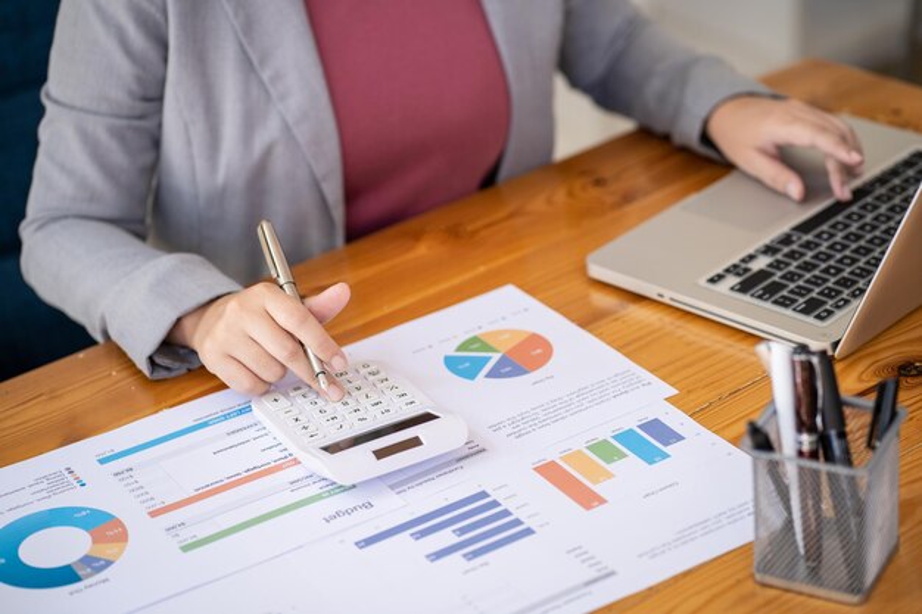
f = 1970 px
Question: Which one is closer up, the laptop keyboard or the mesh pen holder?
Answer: the mesh pen holder

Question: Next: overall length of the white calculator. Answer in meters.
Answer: around 0.15 meters

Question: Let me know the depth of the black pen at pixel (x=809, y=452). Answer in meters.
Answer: around 1.20 meters

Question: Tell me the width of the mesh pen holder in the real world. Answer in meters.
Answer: around 0.09 meters

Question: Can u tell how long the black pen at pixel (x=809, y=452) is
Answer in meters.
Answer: around 0.13 meters

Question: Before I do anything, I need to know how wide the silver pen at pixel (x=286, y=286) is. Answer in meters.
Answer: around 0.01 meters

